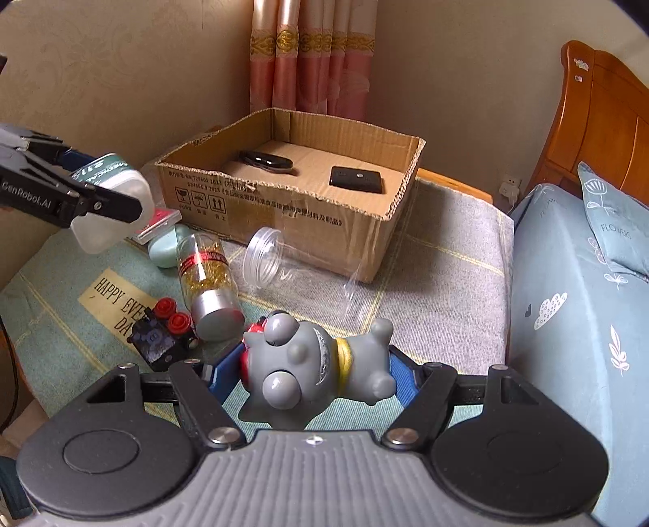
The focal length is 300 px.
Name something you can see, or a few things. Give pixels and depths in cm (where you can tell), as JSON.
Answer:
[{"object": "bed", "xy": [568, 324], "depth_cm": 47.5}, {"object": "black oval case", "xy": [266, 160], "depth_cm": 37.6}, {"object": "cardboard box", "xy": [284, 207], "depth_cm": 25.0}, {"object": "mint case", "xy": [166, 249], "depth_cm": 27.0}, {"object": "pink packet", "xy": [156, 227], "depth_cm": 27.5}, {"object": "clear empty jar", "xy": [300, 264]}]

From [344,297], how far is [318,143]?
0.295 m

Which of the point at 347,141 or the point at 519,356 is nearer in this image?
the point at 347,141

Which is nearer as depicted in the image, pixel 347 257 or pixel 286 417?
pixel 286 417

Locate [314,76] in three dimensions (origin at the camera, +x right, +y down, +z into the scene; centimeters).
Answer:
(-0.3, -48.3, 60.6)

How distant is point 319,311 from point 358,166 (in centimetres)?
26.2

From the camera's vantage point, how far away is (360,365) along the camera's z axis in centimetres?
11.7

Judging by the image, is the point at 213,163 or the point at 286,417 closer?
the point at 286,417

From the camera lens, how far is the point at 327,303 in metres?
0.265

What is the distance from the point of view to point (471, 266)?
31.1cm

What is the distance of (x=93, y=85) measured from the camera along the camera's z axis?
0.286 m

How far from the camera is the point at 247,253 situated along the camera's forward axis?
238mm

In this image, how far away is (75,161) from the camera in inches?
7.28

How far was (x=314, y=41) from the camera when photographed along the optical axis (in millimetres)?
538

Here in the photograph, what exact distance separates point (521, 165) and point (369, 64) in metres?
0.751

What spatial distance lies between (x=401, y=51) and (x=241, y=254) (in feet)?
3.704

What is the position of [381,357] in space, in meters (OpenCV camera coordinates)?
(0.027, 0.033, 0.119)

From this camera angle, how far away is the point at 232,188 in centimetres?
25.8
